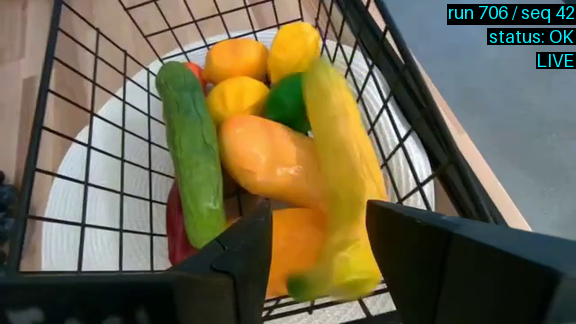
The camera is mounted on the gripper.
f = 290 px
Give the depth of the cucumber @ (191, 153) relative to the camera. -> ~203 mm
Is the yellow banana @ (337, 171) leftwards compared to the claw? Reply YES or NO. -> NO
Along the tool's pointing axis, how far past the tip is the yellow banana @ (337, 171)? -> ~81 mm
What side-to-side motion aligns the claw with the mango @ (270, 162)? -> 28 mm to the left
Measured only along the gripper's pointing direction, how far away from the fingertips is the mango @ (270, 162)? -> ~108 mm
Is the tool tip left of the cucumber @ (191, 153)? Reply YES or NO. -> NO
